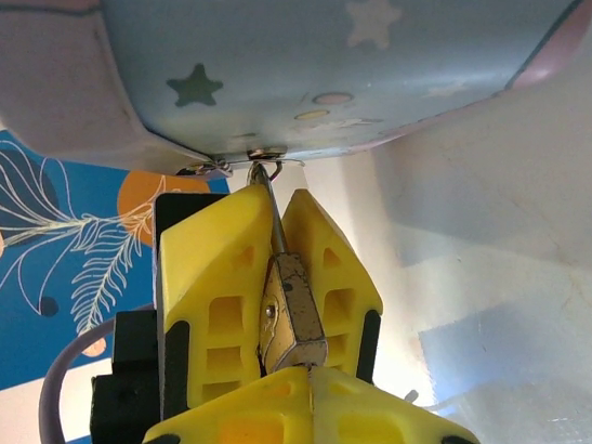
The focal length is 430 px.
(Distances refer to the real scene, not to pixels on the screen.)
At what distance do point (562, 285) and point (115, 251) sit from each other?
0.72 metres

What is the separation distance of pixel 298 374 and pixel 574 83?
78 millimetres

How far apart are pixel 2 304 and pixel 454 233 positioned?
0.80m

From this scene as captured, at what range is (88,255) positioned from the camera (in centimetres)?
72.1

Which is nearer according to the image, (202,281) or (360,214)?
(202,281)

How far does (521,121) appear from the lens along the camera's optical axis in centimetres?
9.9

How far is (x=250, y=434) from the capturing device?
7.2 centimetres

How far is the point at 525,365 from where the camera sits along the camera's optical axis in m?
0.13

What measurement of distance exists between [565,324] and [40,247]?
2.588ft

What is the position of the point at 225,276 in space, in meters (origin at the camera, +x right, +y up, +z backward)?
(-0.017, -0.013, -0.102)

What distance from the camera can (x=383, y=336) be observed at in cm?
38.5

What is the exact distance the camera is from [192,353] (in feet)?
0.34

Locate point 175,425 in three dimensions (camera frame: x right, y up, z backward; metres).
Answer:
(-0.019, -0.032, -0.066)

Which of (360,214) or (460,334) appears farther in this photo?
(360,214)

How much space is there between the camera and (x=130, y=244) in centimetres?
72.3

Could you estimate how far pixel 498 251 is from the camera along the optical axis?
0.13 meters

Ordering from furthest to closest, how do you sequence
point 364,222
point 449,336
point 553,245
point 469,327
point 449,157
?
point 364,222 > point 449,336 > point 469,327 > point 449,157 > point 553,245

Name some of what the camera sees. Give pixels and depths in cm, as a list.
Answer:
- thin key [311, 375]: 8.4 cm
- padlock [289, 312]: 9.4 cm
